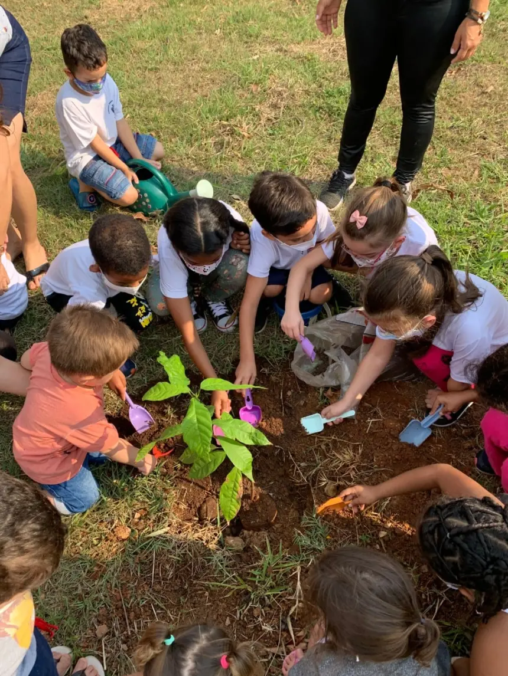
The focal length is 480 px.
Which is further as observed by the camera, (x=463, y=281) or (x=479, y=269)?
(x=479, y=269)

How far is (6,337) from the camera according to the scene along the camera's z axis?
2.76 m

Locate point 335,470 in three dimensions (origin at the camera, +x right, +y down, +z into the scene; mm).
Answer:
(386, 625, 2279)

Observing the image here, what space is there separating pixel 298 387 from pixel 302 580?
95 cm

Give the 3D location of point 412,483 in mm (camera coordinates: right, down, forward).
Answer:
(649, 598, 1986)

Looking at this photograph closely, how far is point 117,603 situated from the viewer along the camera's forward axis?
2031mm

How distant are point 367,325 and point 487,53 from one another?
3.55 meters

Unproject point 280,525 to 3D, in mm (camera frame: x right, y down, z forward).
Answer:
(120, 843, 2166)

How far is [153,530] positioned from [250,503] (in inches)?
17.8

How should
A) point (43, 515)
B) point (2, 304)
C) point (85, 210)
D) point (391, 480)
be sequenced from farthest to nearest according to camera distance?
point (85, 210)
point (2, 304)
point (391, 480)
point (43, 515)

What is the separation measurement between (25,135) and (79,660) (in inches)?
166

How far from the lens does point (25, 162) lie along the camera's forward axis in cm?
411

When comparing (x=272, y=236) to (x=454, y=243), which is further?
(x=454, y=243)

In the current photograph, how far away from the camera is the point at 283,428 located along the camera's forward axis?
2447mm

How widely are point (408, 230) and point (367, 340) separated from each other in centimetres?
59

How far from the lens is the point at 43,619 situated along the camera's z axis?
6.66 ft

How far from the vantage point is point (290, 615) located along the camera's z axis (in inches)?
77.1

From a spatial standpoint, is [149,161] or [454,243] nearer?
[454,243]

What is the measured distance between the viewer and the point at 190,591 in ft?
6.67

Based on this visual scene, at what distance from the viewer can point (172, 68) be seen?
4859 mm

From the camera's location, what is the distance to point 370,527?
212 centimetres

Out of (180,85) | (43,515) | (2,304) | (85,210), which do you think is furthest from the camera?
(180,85)

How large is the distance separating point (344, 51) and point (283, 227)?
11.1 feet
